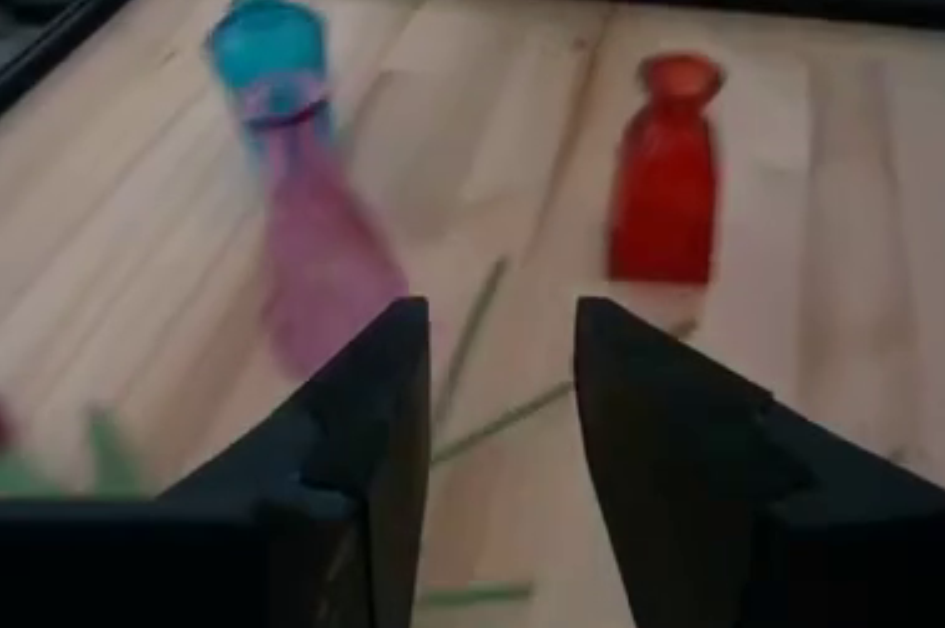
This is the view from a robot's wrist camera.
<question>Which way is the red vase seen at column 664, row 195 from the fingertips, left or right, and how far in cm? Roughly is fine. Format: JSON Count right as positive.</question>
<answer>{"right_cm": 10}</answer>
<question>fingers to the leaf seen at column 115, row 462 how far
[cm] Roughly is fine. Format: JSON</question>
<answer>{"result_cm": 30}</answer>
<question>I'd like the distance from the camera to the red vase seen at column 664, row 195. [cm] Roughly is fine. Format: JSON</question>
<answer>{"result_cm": 37}</answer>
